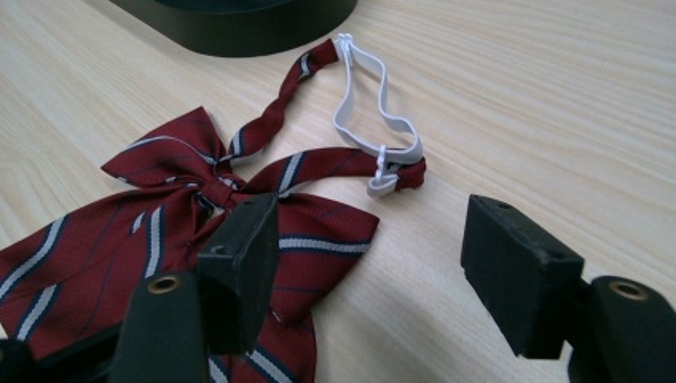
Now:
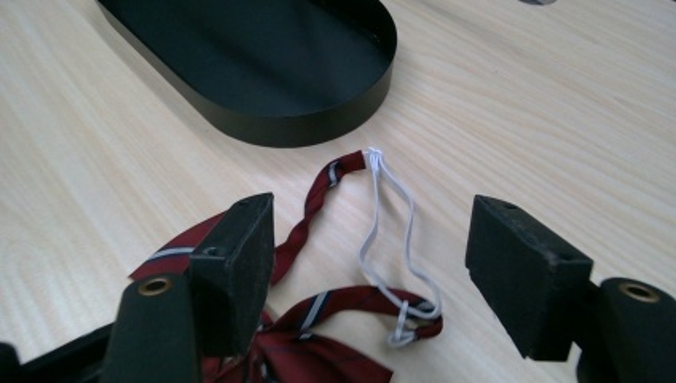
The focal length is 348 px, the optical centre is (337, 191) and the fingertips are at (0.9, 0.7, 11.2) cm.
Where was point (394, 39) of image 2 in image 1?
out of view
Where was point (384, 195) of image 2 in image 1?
[358, 81]
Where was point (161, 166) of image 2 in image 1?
[134, 85]
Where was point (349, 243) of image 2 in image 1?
[326, 122]
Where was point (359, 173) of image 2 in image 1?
[333, 66]
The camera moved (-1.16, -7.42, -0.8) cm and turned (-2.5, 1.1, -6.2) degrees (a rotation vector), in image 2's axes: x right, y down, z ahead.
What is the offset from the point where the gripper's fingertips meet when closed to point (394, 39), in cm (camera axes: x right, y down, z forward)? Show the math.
In image 1: out of view, so can't triangulate
Depth ~ 24.3 cm
Right of the camera = (x - centre x) * depth / focal length = (394 - 337) * 24.3 / 348 = 4.0 cm
Down from the camera = (y - centre y) * depth / focal length = (39 - 191) * 24.3 / 348 = -10.6 cm
Offset = (right, down, depth) - fingertips = (4.0, -10.6, 24.3) - (0.9, 0.7, 11.2) = (3.1, -11.3, 13.1) cm
Is that point where the fingertips would close? no
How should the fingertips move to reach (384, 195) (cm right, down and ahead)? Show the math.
In image 1: (358, 81)
Lens distortion: small
With the camera's turn undone = (358, 81) rotated by (2.5, -1.1, 6.2) degrees = (364, 67)
Disparity in y = 67 - 195 = -128 px
Pixels from centre = 67 - 191 = -124 px
Depth = (focal length * move down - pixels from centre * move ahead) / disparity = (348 * (-7.42) - (-124) * (-0.8)) / (-128) = (-2582.16 - 99.2) / (-128) = -2681.36 / (-128) = 20.9 cm
Right of the camera = (x - centre x) * depth / focal length = (384 - 337) * 20.9 / 348 = 2.8 cm
Down from the camera = (y - centre y) * depth / focal length = (195 - 191) * 20.9 / 348 = 0.2 cm
Offset = (right, down, depth) - fingertips = (2.8, 0.2, 20.9) - (0.9, 0.7, 11.2) = (1.9, -0.5, 9.7) cm
Is that point where the fingertips would close? no
